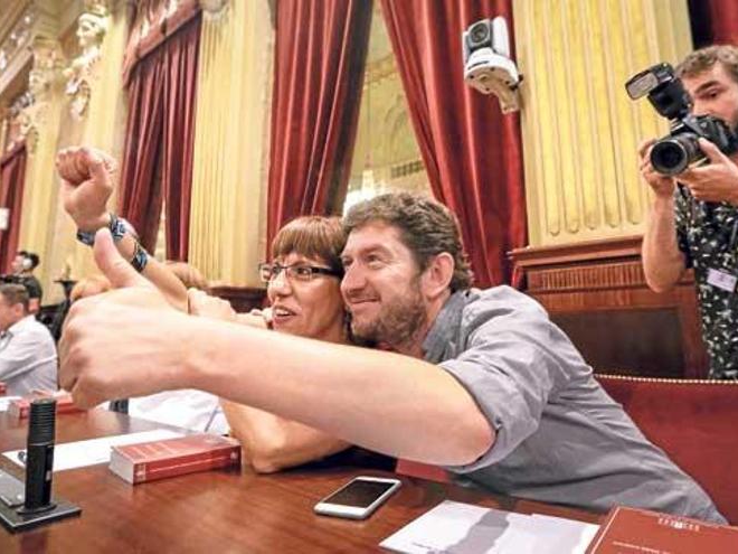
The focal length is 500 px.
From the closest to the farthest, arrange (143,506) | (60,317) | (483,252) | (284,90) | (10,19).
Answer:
(143,506) < (483,252) < (284,90) < (60,317) < (10,19)

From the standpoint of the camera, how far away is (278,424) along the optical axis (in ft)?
2.85

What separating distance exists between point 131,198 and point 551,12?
13.1ft

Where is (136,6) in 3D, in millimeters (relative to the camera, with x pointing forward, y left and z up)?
(5158, 2370, 2770)

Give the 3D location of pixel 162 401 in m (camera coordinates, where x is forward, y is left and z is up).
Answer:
(1.73, 0.71, -0.43)

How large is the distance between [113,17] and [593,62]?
17.9ft

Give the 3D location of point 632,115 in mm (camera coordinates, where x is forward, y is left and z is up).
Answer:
(1559, -839, 512)

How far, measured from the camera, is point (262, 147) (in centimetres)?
341

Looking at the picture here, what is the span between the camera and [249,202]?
332 centimetres

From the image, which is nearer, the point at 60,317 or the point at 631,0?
the point at 631,0

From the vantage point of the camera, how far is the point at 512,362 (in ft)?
2.03

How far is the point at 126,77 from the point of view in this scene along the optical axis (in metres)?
4.98

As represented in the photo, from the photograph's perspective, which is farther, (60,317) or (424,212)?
(60,317)

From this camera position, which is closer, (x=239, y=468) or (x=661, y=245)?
(x=239, y=468)

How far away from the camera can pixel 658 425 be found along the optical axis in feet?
3.01

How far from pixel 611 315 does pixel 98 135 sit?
17.2 ft

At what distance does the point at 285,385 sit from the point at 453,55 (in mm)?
2091

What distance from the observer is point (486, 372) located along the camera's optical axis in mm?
581

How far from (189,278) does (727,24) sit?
211 cm

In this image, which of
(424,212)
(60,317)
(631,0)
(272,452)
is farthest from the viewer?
(60,317)

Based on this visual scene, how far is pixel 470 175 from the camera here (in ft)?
6.83

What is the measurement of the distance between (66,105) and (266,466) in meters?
7.04

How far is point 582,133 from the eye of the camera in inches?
65.4
